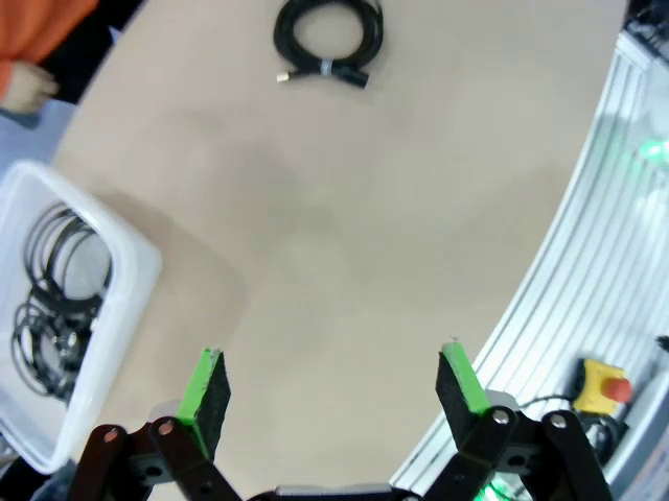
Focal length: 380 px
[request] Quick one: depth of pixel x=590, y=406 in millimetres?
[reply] 462 millimeters.
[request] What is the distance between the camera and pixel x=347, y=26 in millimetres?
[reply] 385 millimeters.
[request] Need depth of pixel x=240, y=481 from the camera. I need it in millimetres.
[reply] 413 millimeters.
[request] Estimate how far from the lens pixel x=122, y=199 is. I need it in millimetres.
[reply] 408 millimeters.
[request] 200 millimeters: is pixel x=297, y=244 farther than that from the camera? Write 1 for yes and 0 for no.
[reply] 1
